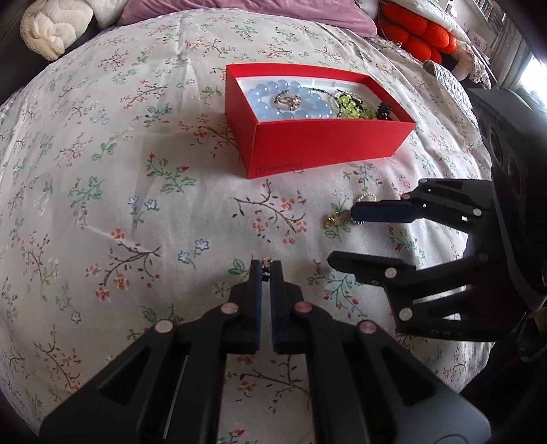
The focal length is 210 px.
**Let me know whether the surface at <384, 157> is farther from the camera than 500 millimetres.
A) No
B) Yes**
A)

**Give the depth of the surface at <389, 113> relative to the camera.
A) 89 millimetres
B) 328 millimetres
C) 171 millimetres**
C)

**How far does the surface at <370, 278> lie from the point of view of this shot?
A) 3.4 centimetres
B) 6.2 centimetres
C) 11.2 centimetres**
C)

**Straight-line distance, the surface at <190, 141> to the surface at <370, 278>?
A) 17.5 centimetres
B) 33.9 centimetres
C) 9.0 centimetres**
A)

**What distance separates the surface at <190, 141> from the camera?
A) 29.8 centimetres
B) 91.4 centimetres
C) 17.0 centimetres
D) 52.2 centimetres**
C)

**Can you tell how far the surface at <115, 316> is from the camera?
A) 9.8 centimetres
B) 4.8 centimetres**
A)

